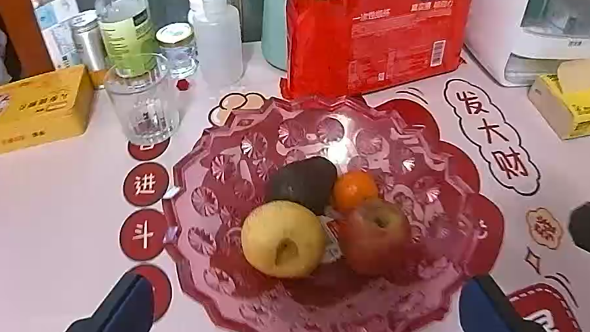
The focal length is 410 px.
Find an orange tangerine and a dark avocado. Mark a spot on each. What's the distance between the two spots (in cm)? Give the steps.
Orange tangerine: pixel (355, 191), depth ≈ 38.1 cm
Dark avocado: pixel (303, 181), depth ≈ 37.6 cm
Offset in the image plane ≈ 5.1 cm
Depth offset = 38.1 - 37.6 = 0.5 cm
Distance = √(offset in the image plane² + depth offset²) = √(5.1² + 0.5²) = 5.1 cm
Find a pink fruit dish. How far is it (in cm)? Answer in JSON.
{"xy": [239, 302], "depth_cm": 30.3}
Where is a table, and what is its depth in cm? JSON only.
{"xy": [41, 222], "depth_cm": 39.1}
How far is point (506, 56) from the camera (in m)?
0.520
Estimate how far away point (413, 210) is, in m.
0.386
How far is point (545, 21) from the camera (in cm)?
47.4
